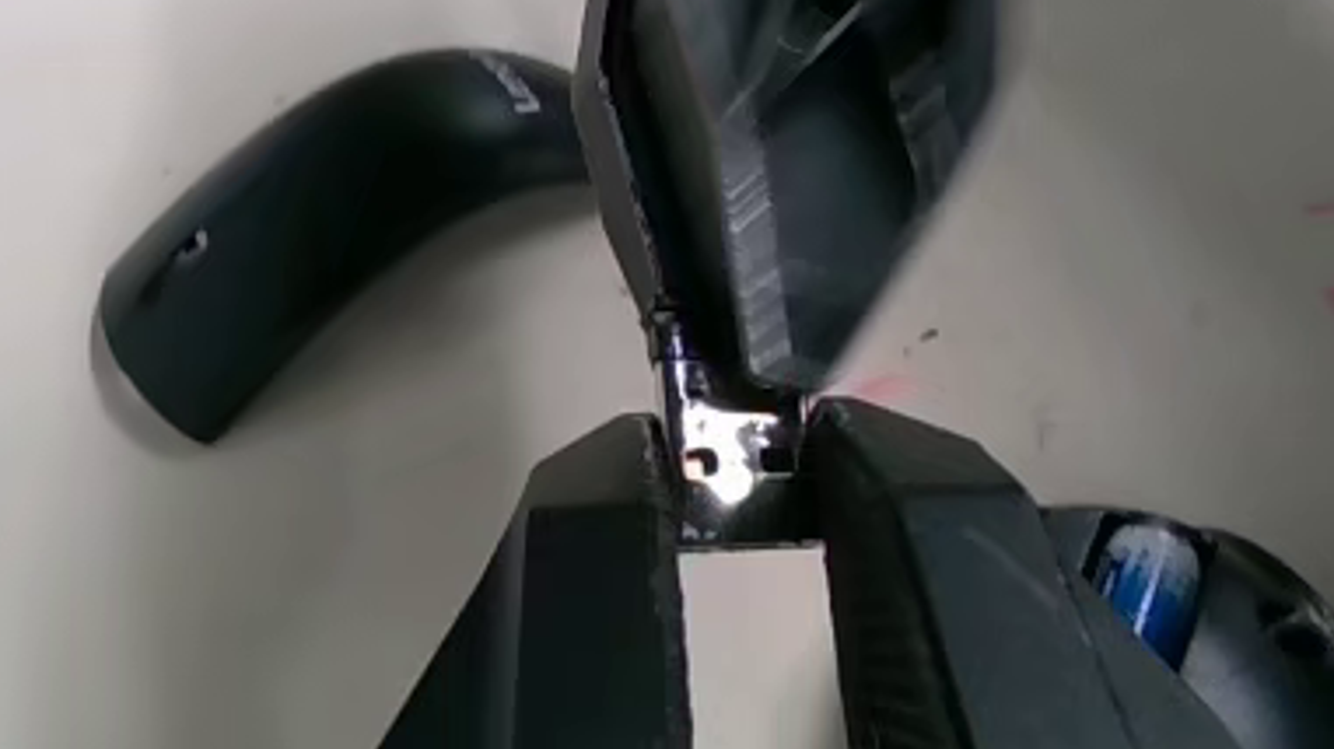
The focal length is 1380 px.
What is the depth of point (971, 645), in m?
0.069
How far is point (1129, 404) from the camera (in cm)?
22.8
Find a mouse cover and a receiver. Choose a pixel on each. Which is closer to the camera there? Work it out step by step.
Mouse cover: pixel (330, 229), depth ≈ 26.4 cm
Receiver: pixel (719, 449), depth ≈ 9.7 cm
Comparison: 9.7 < 26.4
Closer: receiver
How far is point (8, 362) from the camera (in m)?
0.284
